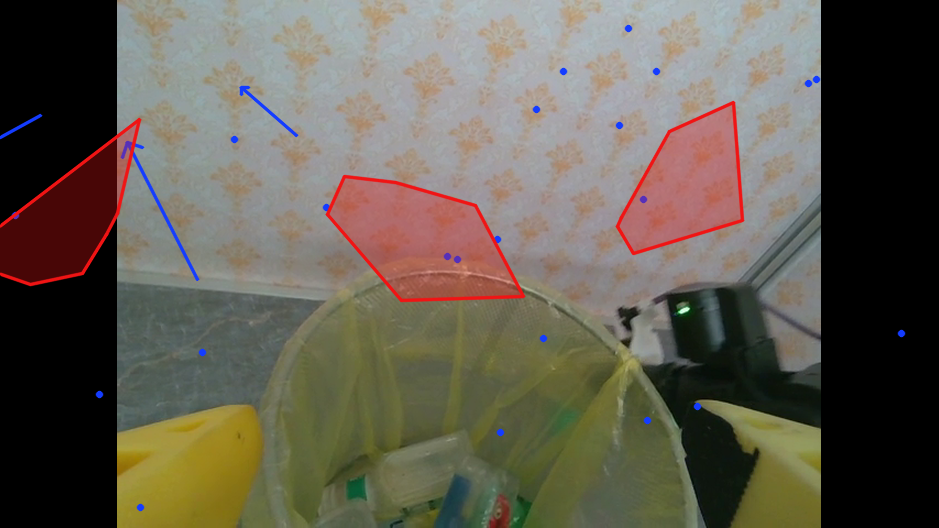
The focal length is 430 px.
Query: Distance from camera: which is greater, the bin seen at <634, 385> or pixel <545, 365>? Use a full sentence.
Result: Comparing the bin seen at <634, 385> with pixel <545, 365>, the object at greater depth is pixel <545, 365>.
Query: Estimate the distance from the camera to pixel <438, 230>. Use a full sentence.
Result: Pixel <438, 230> has a depth from the camera of 665 millimeters.
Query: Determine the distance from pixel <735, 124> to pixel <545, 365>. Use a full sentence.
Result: The estimated distance from pixel <545, 365> to pixel <735, 124> is 496 millimeters.
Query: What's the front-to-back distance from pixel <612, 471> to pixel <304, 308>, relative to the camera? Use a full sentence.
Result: Subtracting the depth of pixel <612, 471> from that of pixel <304, 308> gives 310 millimeters.
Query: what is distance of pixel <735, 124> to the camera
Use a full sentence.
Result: Pixel <735, 124> sits 622 millimeters from the camera.
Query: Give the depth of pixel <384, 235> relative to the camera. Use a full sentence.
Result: The image puts pixel <384, 235> at a depth of 655 millimeters.
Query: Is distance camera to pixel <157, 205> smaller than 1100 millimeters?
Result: Yep
